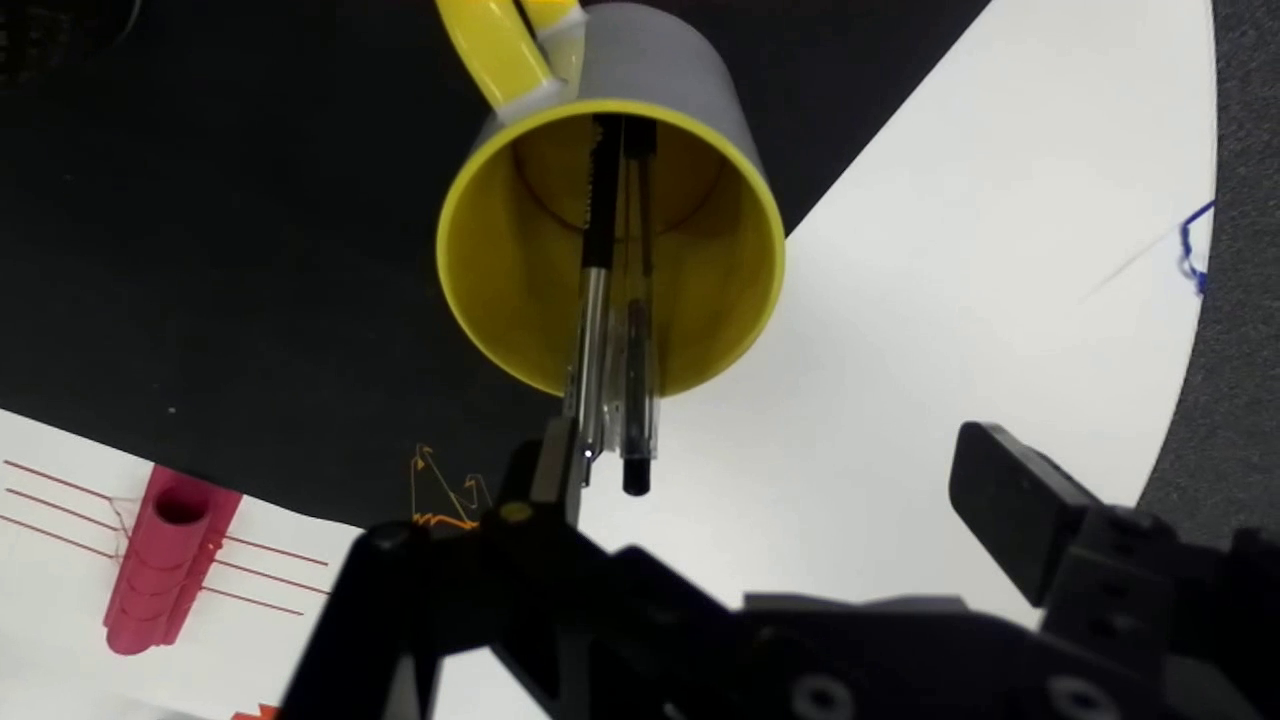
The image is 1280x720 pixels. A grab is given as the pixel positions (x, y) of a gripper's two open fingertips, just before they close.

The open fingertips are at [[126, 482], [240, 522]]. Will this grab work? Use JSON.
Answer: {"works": false, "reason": "off_balance"}

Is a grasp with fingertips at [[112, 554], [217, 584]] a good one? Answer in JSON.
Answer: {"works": true}

